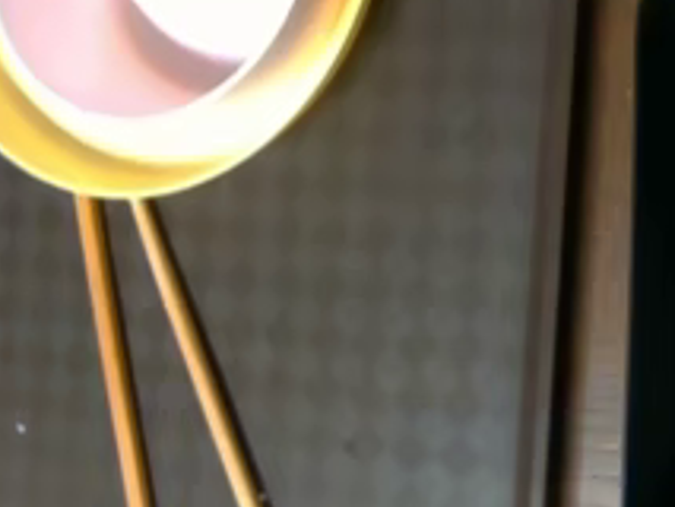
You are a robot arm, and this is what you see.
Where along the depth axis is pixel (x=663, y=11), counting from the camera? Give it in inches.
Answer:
11.0 inches, roughly.
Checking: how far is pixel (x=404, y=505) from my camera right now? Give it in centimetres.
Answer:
Its depth is about 34.9 centimetres.
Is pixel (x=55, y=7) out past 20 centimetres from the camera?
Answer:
Yes.
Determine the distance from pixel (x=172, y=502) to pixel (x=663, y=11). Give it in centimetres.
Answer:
About 24.8 centimetres, straight-line.
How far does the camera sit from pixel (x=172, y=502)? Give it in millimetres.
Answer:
397 millimetres, roughly.
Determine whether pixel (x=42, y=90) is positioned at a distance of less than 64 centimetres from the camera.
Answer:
Yes.
